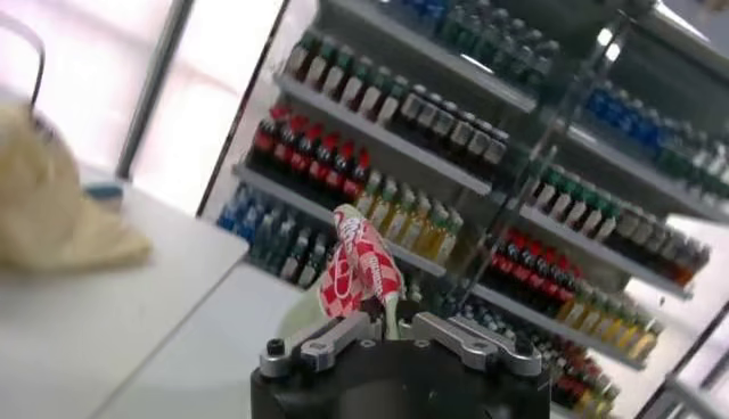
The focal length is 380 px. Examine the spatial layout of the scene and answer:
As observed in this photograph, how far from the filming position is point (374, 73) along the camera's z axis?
50.33 inches

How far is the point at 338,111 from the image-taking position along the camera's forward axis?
1261 mm

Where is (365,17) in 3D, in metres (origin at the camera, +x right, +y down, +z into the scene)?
(-0.010, -0.642, 1.222)

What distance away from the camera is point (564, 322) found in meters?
1.494

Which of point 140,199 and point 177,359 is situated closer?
point 177,359

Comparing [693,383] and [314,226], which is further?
[693,383]

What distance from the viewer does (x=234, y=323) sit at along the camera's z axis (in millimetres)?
472

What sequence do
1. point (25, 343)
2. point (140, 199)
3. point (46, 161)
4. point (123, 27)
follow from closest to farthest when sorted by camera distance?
1. point (25, 343)
2. point (46, 161)
3. point (140, 199)
4. point (123, 27)

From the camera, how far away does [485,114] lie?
1555 mm

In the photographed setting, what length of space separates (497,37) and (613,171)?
737mm

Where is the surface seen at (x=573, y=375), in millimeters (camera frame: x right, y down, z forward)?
(843, 662, 1518)

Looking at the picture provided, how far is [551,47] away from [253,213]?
123.9 cm

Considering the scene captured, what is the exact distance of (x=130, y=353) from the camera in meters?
0.362

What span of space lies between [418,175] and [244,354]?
1.282m

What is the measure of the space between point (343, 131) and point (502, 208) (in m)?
0.696

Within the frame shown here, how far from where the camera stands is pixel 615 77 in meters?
1.453

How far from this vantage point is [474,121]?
1.342 meters
